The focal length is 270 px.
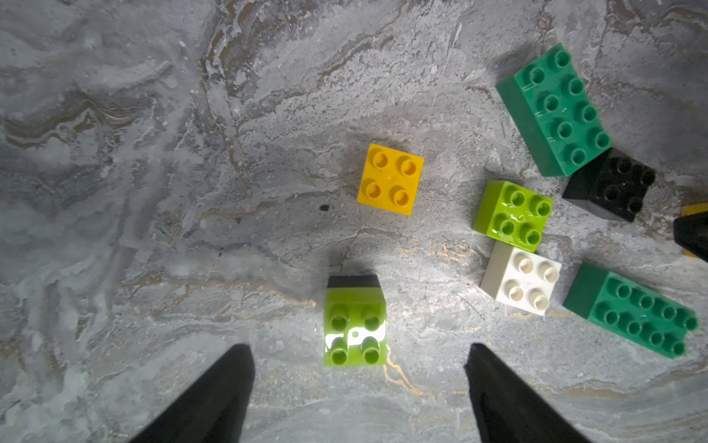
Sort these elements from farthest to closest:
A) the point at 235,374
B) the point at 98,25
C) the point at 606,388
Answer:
the point at 606,388
the point at 98,25
the point at 235,374

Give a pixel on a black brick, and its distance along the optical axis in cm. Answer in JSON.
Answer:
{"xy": [611, 184], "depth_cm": 15.1}

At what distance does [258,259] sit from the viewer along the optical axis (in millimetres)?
173

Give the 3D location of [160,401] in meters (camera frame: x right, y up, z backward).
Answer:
(-0.124, -0.108, -0.181)

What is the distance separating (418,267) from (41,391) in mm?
248

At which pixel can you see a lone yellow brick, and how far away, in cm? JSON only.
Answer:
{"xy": [391, 179], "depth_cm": 15.0}

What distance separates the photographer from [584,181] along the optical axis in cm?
16.1

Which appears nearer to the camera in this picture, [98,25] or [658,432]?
[98,25]

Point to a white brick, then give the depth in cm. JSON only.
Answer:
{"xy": [521, 278], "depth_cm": 16.0}

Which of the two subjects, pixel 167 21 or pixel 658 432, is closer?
pixel 167 21

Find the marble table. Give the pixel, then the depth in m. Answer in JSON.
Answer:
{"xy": [127, 189], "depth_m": 0.166}

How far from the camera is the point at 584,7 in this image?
160 millimetres

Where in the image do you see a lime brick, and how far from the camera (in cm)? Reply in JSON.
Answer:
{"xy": [512, 215], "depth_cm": 15.5}

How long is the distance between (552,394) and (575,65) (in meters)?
0.207

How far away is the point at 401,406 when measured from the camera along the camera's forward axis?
0.187 meters

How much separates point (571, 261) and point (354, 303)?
6.09 inches

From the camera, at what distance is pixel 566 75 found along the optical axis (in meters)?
0.146

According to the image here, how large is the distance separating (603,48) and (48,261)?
0.365 metres

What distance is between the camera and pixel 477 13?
15.9 cm

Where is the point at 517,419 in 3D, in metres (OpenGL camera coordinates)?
(0.041, -0.046, -0.069)

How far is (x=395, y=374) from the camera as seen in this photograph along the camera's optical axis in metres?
0.185

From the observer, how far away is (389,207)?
0.152 metres
